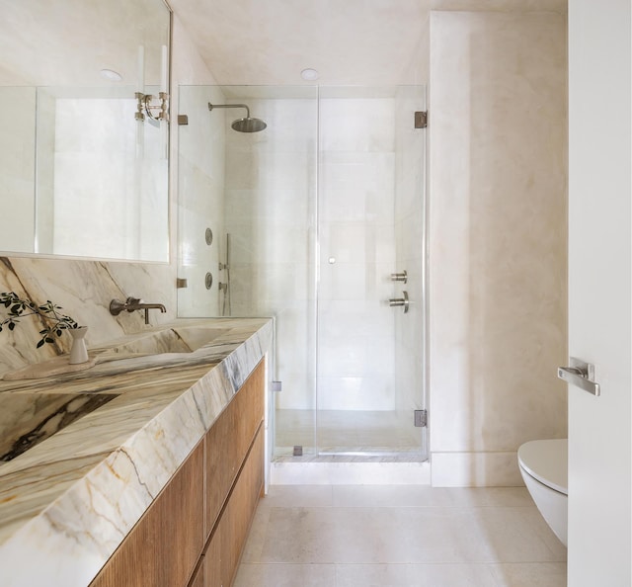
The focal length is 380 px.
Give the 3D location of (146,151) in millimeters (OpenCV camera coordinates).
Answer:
(-750, -628, 1697)

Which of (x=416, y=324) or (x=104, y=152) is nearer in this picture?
(x=104, y=152)

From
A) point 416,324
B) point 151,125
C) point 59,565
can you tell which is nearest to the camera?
point 59,565

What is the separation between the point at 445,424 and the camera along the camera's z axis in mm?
2025

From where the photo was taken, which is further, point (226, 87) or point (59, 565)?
point (226, 87)

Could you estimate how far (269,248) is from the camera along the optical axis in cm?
216

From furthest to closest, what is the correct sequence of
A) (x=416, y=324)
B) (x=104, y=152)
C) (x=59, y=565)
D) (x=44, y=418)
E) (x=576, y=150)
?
(x=416, y=324)
(x=104, y=152)
(x=576, y=150)
(x=44, y=418)
(x=59, y=565)

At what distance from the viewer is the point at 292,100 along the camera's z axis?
7.06 ft

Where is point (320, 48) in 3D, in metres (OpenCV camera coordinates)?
(0.03, -1.43, 2.24)

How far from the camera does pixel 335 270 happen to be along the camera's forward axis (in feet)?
7.15

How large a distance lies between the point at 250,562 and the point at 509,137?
7.49ft

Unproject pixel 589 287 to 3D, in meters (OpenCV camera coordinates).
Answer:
(0.64, -0.02, 0.90)

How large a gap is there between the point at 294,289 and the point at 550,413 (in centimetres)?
152

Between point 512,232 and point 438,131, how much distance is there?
650mm

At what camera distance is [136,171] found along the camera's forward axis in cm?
161

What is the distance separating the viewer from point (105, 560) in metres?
0.47

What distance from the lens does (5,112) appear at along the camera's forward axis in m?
0.92

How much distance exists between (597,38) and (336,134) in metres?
1.45

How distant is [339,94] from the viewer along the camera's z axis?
7.05 feet

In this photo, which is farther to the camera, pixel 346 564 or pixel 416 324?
pixel 416 324

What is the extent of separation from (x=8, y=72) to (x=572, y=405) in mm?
1632

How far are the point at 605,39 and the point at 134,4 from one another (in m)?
1.70

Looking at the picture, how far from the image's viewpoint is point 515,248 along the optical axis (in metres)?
2.01
